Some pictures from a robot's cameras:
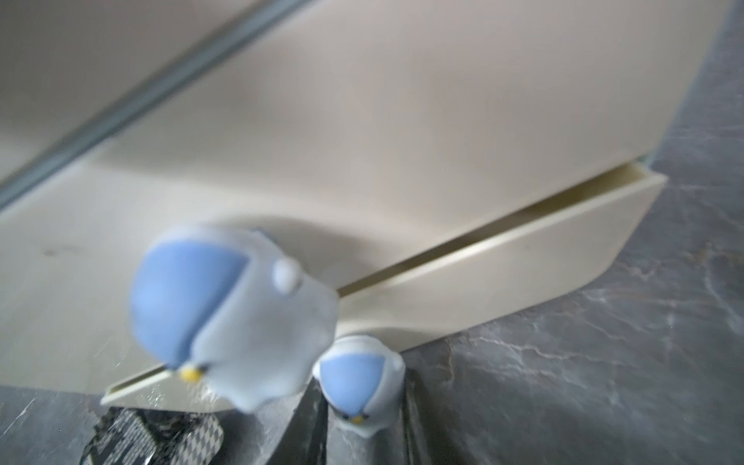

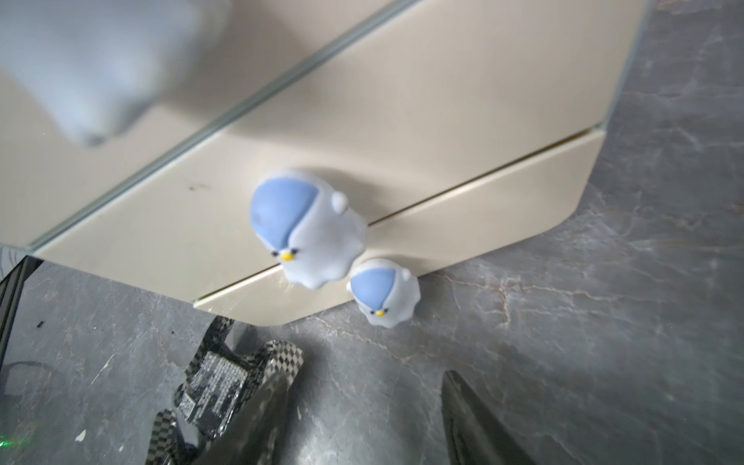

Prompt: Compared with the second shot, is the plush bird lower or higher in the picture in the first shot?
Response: Lower

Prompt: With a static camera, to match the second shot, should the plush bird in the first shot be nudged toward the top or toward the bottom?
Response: Toward the top

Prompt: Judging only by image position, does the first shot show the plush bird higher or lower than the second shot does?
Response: Lower

